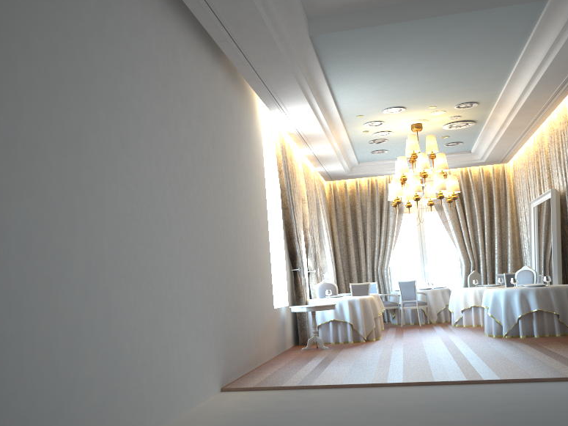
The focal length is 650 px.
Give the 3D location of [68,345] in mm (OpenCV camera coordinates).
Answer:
(-1395, 859, 4141)

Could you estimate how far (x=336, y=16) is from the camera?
27.7ft

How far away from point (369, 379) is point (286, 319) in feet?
15.0

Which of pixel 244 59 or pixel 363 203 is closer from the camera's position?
pixel 244 59

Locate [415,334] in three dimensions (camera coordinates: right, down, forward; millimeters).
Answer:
(2631, 2447, 13232)

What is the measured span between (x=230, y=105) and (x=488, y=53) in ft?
12.8

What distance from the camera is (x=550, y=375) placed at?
276 inches

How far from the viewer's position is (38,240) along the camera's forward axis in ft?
12.8

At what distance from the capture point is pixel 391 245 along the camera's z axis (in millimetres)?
18132

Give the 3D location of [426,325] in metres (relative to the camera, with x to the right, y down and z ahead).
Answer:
(3.35, 2.67, 15.56)

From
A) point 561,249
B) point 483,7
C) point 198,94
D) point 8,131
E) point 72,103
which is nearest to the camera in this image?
point 8,131

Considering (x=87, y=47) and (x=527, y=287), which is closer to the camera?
(x=87, y=47)

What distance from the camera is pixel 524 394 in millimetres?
6206

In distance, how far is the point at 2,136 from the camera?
3.62 m

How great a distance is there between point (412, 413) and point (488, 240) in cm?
1296

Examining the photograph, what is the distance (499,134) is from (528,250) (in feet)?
12.3

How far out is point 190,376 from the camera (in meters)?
6.42

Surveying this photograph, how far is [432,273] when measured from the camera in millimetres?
24685

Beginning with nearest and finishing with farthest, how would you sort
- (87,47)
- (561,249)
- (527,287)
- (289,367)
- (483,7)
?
(87,47)
(483,7)
(289,367)
(527,287)
(561,249)

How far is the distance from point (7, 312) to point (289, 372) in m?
5.38

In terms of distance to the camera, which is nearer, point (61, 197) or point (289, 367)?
point (61, 197)

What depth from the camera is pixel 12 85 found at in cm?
377

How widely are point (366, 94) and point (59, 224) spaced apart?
8.03m
